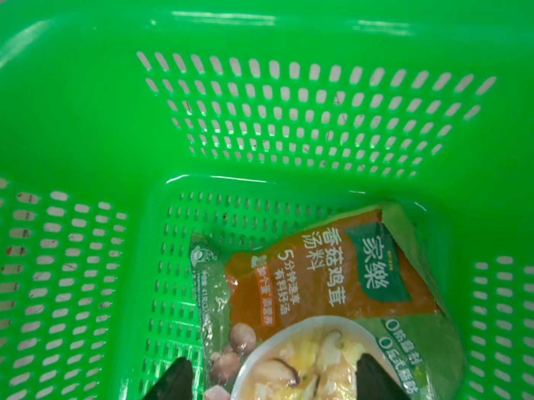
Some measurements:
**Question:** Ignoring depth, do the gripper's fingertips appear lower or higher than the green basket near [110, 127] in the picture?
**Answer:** lower

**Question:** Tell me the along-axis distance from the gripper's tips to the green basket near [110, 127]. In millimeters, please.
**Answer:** ~64mm

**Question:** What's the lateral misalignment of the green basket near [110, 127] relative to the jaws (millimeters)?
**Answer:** 77mm left

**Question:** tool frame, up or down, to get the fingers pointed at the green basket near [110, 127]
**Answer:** up

